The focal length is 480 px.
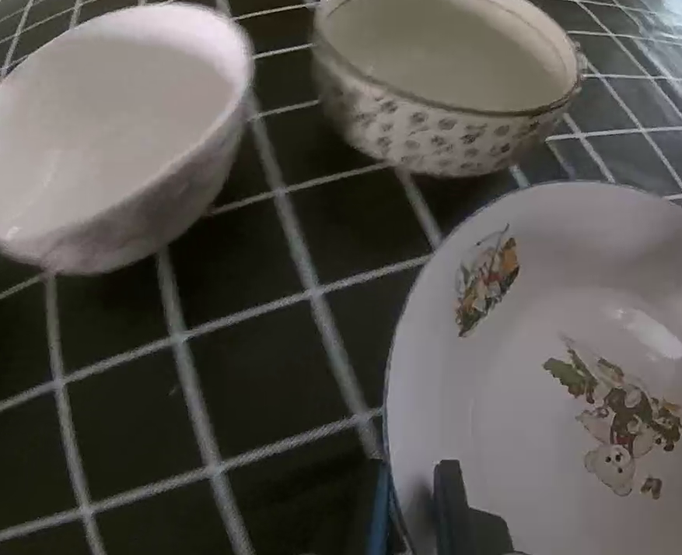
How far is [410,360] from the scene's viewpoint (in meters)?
0.129

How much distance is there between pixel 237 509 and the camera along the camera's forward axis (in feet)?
0.439

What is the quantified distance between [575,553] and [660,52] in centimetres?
35.5

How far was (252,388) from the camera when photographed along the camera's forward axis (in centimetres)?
15.2

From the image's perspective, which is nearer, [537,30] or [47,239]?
[47,239]

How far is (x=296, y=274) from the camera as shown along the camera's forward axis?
0.172 meters

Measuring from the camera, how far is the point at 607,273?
15.9 centimetres

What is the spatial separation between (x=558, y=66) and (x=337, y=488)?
178 mm

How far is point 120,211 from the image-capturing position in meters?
0.136

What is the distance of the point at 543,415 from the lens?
0.141 metres

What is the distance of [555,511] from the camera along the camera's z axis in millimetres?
126

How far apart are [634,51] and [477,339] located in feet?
0.921

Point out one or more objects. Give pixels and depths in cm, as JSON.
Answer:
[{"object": "cartoon plate", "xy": [604, 418], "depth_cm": 14.1}]

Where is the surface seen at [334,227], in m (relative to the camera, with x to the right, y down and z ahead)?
(-0.003, -0.019, 0.182)

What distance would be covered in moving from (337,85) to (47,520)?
177 millimetres

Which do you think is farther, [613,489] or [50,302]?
[50,302]

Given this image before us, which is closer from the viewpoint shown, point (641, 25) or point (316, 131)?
point (316, 131)

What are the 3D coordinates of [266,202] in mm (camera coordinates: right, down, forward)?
(-30, -30, 187)
